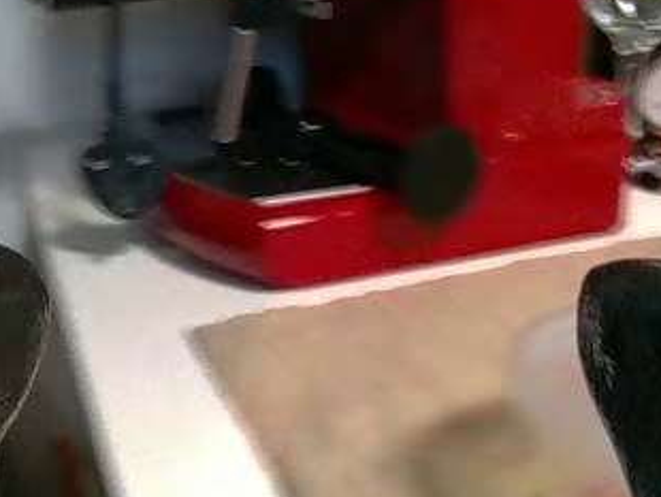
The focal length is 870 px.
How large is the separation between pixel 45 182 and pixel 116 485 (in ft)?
1.08

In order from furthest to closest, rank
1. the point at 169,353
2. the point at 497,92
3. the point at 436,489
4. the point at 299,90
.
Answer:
the point at 299,90 → the point at 497,92 → the point at 169,353 → the point at 436,489

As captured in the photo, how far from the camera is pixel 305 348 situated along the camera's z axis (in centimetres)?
39.0

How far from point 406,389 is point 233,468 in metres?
0.08

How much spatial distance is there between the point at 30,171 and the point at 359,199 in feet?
0.85

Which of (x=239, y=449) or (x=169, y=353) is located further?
(x=169, y=353)

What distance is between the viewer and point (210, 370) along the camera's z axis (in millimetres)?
373

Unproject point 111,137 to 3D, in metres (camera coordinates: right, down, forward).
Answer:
(-0.118, -0.059, 0.456)

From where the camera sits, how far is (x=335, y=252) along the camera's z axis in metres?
0.44

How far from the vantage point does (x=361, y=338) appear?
398 millimetres

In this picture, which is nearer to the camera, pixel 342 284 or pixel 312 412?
pixel 312 412

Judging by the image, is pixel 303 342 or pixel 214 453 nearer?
pixel 214 453

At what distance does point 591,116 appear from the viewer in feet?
1.59

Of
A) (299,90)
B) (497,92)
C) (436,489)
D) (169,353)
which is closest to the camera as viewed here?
(436,489)

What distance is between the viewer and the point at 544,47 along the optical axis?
0.46 meters

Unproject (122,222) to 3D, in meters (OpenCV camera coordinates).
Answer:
(-0.131, -0.016, 0.533)

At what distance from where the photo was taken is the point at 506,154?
1.524 ft

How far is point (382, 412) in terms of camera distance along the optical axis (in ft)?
1.12

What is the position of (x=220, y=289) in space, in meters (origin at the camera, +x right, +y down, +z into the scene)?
(-0.058, 0.021, 0.450)

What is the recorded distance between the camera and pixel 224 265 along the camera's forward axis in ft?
1.49

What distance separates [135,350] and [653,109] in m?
0.41

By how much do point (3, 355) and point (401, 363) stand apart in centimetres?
29.8

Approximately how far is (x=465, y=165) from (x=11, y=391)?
36.7 cm
